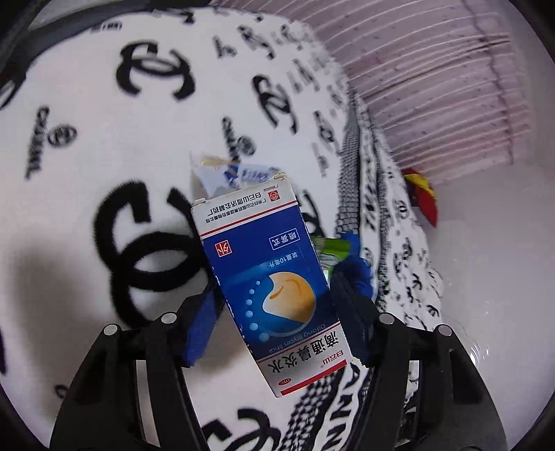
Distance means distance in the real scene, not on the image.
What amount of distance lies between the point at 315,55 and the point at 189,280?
0.92 metres

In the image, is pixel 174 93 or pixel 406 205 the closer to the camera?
pixel 174 93

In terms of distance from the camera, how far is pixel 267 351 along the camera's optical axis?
98 millimetres

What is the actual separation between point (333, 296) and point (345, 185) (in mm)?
378

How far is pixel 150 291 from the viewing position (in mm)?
122

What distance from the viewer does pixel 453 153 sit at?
1.67m

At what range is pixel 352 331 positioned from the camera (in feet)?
0.26

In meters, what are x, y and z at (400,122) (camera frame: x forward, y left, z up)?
(1.699, -1.209, 1.020)

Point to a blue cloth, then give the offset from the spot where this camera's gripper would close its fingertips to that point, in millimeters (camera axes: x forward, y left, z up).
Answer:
(357, 264), offset (92, -87, -8)

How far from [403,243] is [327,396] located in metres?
0.78

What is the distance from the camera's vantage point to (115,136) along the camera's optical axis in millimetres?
120

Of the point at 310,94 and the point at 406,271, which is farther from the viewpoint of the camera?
the point at 406,271

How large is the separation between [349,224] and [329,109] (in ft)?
1.15

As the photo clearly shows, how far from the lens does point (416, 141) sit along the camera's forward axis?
1773 millimetres

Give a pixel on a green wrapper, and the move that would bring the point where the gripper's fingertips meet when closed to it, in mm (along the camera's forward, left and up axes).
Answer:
(333, 252), offset (78, -55, 8)

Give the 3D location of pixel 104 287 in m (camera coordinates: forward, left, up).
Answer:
(0.098, 0.111, -0.039)

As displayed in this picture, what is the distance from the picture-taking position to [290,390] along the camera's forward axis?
0.10 metres

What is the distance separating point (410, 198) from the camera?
1.85 meters

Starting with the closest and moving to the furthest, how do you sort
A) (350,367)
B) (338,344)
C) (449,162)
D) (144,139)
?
1. (338,344)
2. (144,139)
3. (350,367)
4. (449,162)
